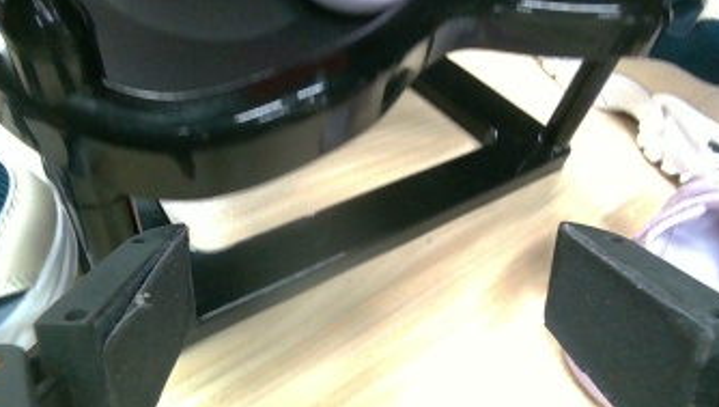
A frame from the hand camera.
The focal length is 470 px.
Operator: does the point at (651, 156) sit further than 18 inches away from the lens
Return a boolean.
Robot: false
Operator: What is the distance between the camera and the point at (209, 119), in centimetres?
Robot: 9.8
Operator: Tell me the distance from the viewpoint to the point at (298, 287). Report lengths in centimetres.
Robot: 19.1
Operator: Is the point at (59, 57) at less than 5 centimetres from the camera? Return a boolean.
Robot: false
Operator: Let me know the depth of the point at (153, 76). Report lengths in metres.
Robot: 0.110
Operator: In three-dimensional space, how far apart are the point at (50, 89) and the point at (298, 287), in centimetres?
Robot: 12.3
